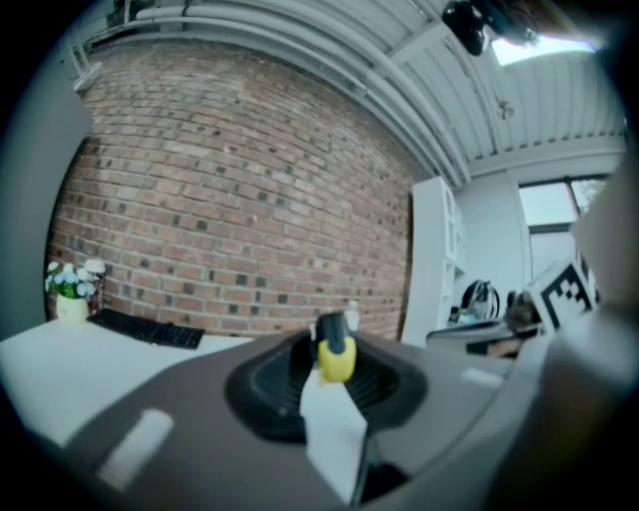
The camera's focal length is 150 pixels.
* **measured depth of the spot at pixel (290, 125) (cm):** 62.6
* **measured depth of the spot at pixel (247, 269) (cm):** 53.9
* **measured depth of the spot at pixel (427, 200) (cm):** 98.7
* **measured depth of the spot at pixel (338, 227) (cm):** 76.2
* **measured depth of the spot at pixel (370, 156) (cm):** 92.7
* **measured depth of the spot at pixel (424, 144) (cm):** 120.7
